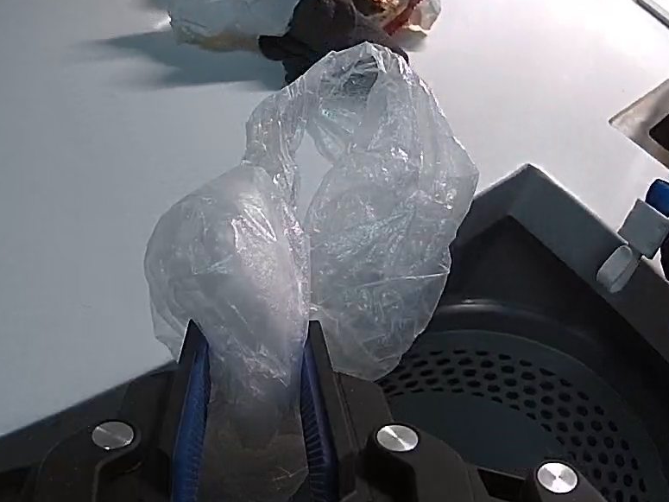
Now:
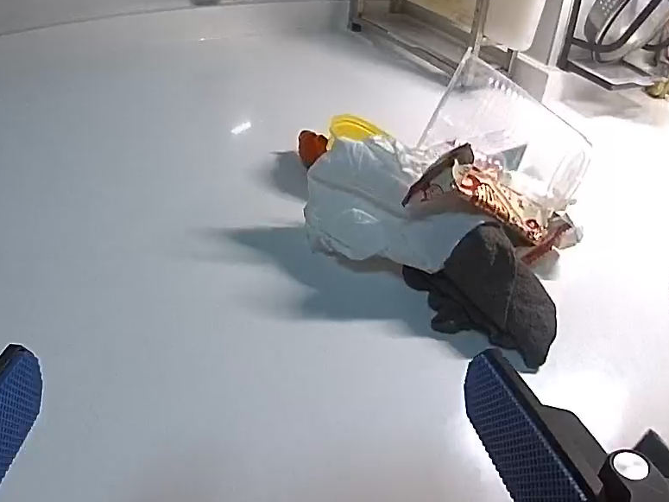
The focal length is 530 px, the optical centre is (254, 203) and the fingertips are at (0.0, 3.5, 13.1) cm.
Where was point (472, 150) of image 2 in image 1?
out of view
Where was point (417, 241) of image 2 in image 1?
[263, 10]
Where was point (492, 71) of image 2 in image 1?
out of view
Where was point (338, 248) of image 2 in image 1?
[196, 30]
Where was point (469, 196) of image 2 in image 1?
out of view
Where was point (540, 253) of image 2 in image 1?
[398, 26]
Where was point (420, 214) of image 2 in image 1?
out of view
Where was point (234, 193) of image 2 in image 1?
[113, 17]
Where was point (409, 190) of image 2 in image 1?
out of view
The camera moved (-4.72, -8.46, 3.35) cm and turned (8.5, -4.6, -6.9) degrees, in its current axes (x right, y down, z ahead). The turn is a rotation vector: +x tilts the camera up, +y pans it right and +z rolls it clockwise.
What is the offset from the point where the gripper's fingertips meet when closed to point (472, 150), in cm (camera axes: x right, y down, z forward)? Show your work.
Match in image 1: out of view, so can't triangulate
Depth ≈ 25.1 cm
Right of the camera ≈ 11.0 cm
Down from the camera ≈ -2.6 cm
Offset = (right, down, depth) - fingertips = (11.0, -2.6, 25.1) - (0.0, 3.5, 13.1) = (11.0, -6.1, 12.0) cm
Is that point where the fingertips would close? no
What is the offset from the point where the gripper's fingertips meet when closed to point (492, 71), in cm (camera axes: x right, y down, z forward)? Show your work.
Match in image 1: out of view, so can't triangulate
Depth ≈ 27.1 cm
Right of the camera ≈ 13.4 cm
Down from the camera ≈ -7.4 cm
Offset = (right, down, depth) - fingertips = (13.4, -7.4, 27.1) - (0.0, 3.5, 13.1) = (13.4, -10.9, 14.0) cm
Is that point where the fingertips would close? no
